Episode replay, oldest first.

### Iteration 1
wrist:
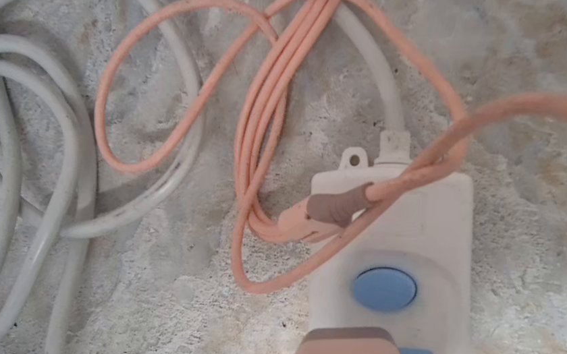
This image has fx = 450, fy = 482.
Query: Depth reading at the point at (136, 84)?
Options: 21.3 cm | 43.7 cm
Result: 21.3 cm
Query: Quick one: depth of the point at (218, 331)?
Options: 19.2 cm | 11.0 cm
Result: 19.2 cm
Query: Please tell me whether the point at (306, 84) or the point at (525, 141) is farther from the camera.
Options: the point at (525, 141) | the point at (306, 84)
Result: the point at (306, 84)

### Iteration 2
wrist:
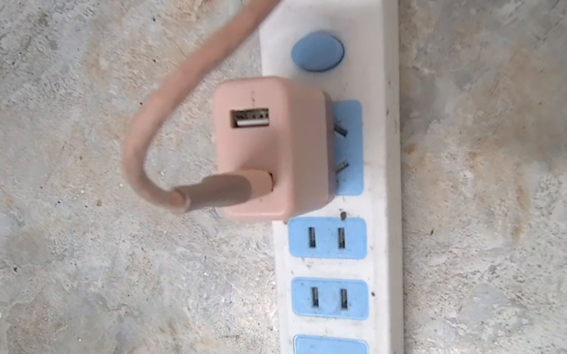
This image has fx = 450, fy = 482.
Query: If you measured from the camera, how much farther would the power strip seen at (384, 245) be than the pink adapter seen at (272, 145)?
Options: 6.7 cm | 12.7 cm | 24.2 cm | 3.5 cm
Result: 3.5 cm

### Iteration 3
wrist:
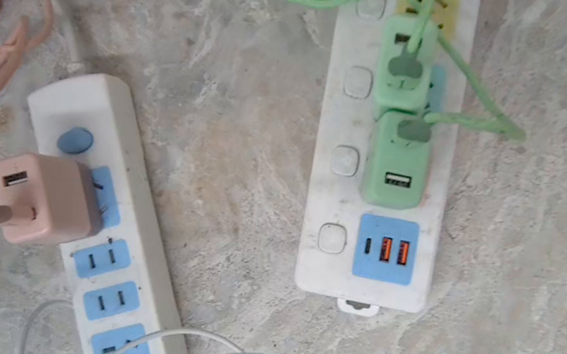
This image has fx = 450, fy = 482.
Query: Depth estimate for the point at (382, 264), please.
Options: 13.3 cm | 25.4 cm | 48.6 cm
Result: 25.4 cm
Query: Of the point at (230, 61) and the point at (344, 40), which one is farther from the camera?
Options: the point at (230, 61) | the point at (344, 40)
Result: the point at (230, 61)
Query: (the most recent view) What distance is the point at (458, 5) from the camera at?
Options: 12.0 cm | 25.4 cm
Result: 25.4 cm
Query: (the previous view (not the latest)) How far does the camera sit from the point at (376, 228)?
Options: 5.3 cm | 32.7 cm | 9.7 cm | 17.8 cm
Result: 17.8 cm
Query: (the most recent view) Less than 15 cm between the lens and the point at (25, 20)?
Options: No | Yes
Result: No
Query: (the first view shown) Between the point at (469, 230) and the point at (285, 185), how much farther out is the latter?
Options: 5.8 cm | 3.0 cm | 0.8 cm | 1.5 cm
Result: 3.0 cm
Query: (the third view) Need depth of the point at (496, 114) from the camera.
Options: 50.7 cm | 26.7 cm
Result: 26.7 cm
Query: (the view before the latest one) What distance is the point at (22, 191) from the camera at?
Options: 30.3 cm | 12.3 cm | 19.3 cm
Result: 30.3 cm
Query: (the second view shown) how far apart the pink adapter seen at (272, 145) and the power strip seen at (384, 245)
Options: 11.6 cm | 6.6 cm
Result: 6.6 cm
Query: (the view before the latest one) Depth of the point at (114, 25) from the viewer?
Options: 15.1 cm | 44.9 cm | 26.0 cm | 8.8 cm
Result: 26.0 cm
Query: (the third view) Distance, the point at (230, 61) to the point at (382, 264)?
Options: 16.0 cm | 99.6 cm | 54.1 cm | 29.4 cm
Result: 16.0 cm
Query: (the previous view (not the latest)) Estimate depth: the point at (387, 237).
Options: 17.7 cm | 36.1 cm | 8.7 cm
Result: 17.7 cm
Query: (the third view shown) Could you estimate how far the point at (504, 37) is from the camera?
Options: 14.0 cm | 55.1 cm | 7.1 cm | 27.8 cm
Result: 27.8 cm
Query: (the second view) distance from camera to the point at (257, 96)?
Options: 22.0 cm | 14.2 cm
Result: 14.2 cm
